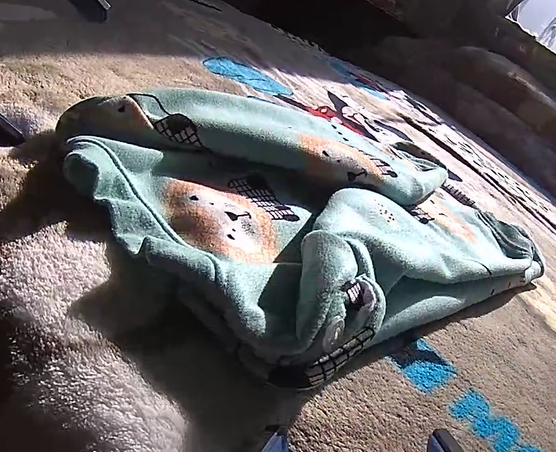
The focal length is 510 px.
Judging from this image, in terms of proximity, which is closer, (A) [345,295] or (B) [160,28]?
(A) [345,295]

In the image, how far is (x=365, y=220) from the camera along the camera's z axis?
0.245 meters

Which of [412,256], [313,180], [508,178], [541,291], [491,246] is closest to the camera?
[412,256]

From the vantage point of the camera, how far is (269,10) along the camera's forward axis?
5.501 feet

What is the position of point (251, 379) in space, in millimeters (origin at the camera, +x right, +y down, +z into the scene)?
(-9, 50, 164)

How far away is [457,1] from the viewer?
6.312 feet

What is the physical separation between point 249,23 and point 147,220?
865mm

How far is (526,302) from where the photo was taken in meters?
0.366

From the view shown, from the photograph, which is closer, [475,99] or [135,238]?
[135,238]

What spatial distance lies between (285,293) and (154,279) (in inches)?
1.96

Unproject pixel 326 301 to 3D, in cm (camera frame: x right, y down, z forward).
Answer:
(1.5, 2.4, 16.1)

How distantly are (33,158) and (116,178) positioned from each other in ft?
0.157

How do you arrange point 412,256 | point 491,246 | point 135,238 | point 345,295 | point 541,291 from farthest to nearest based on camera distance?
point 541,291 > point 491,246 > point 412,256 > point 135,238 > point 345,295

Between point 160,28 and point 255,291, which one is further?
point 160,28

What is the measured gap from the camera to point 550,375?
0.887 feet

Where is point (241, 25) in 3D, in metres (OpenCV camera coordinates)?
(-0.074, -0.365, 0.883)

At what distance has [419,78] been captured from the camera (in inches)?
60.77

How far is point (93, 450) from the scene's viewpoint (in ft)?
0.391

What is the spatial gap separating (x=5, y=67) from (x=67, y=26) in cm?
13.5

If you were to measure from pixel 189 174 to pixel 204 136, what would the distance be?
2.3 centimetres

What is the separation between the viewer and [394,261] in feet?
0.712

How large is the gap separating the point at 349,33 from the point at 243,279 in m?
1.829

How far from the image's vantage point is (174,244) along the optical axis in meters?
0.185
